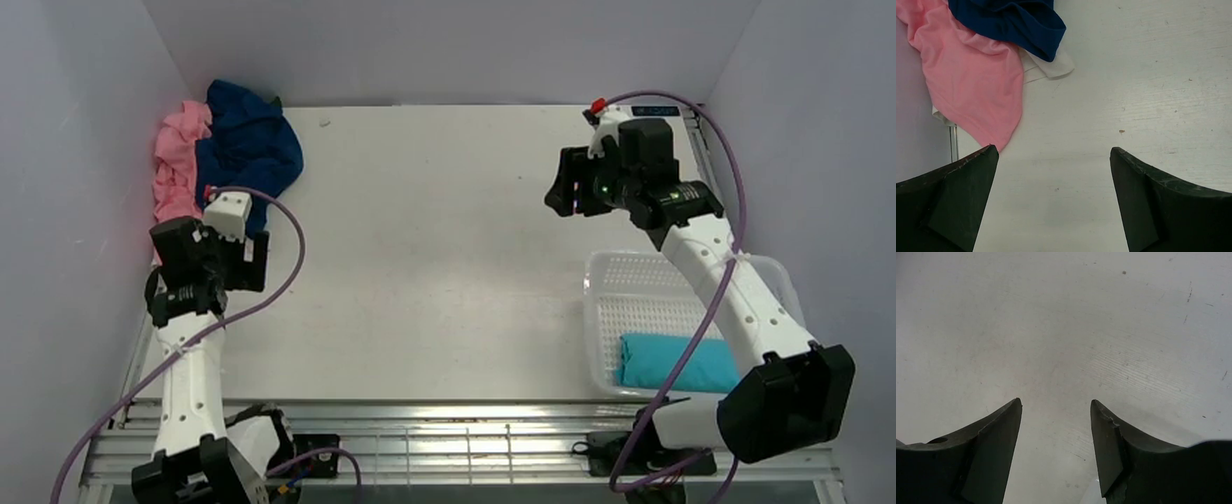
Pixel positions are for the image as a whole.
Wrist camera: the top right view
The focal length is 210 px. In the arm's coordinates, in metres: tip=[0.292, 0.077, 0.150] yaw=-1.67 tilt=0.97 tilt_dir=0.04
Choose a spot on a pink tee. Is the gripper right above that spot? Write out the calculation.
Pink tee: pixel (974, 79)
Spot straight below the gripper: (1076, 147)
Error right in the picture: about -0.149 m
Error up in the picture: about 0.101 m
Picture right, in the arm's axes = (cos(yaw), sin(yaw)) = (cos(-1.67), sin(-1.67)) = (-0.099, -0.995)
Picture up, in the arm's axes = (-sin(yaw), cos(yaw)) = (0.995, -0.099)
Move = error right * picture right + error up * picture up = -0.149 * (-0.099, -0.995) + 0.101 * (0.995, -0.099) = (0.115, 0.138) m
New position = tip + move = (0.292, 0.077) + (0.115, 0.138) = (0.407, 0.215) m
Distance to move = sqrt(0.115^2 + 0.138^2) = 0.180 m
Lined up (within 0.02 m)? 0.180 >= 0.02, so no
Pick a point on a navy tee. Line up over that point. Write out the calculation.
Navy tee: pixel (1009, 21)
Spot straight below the gripper: (1076, 147)
Error right in the picture: about -0.085 m
Error up in the picture: about 0.169 m
Picture right, in the arm's axes = (cos(yaw), sin(yaw)) = (cos(-1.67), sin(-1.67)) = (-0.099, -0.995)
Picture up, in the arm's axes = (-sin(yaw), cos(yaw)) = (0.995, -0.099)
Move = error right * picture right + error up * picture up = -0.085 * (-0.099, -0.995) + 0.169 * (0.995, -0.099) = (0.177, 0.068) m
New position = tip + move = (0.292, 0.077) + (0.177, 0.068) = (0.469, 0.145) m
Distance to move = sqrt(0.177^2 + 0.068^2) = 0.190 m
Lined up before the move (within 0.02 m)? 0.190 >= 0.02, so no
